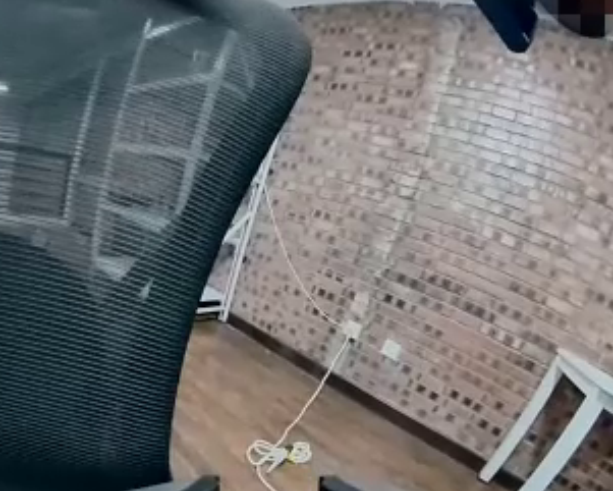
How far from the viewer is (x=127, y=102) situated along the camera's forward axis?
0.718 feet

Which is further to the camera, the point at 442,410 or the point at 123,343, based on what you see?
the point at 442,410

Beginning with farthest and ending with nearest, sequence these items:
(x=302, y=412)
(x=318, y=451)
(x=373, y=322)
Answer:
1. (x=373, y=322)
2. (x=302, y=412)
3. (x=318, y=451)

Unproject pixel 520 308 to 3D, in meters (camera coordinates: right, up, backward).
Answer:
(1.001, -0.241, -1.293)

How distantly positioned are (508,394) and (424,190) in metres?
1.077

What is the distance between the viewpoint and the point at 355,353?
1634 mm

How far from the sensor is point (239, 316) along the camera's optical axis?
2.043 meters

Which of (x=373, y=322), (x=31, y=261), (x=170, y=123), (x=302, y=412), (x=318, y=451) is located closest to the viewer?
(x=31, y=261)

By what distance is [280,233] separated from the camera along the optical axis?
6.453 ft

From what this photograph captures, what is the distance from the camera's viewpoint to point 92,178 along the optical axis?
204 millimetres

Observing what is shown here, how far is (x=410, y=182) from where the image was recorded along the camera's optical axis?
1.627 m

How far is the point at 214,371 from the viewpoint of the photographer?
1.374 metres

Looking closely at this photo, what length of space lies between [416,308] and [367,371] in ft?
1.431

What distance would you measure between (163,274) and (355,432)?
136.9 cm

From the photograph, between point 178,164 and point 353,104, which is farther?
point 353,104

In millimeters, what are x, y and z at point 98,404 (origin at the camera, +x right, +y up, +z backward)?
(-165, -119, -187)

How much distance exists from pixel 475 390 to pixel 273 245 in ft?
4.638

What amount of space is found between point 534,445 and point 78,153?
6.004 ft

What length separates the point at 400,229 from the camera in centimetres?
162.0

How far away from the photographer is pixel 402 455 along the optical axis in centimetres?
117.9

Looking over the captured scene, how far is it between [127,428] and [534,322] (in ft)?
5.299

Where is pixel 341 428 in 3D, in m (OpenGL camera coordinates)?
(0.180, -0.830, -1.248)
